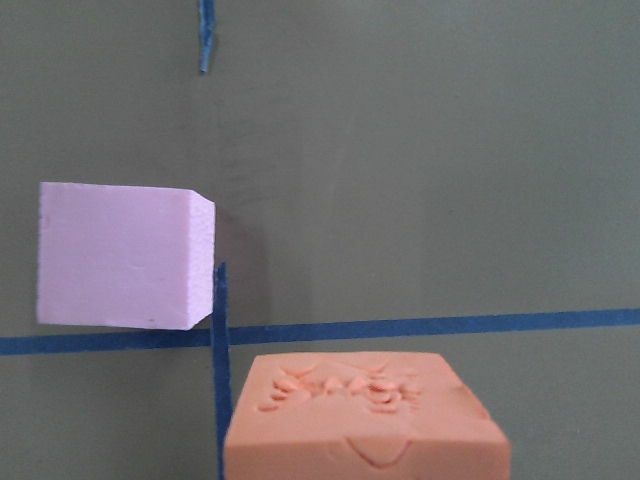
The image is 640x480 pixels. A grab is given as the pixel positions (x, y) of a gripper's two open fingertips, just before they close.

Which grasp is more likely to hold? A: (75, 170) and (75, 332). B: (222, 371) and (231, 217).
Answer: A

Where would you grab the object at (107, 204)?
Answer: [[139, 331], [142, 176]]

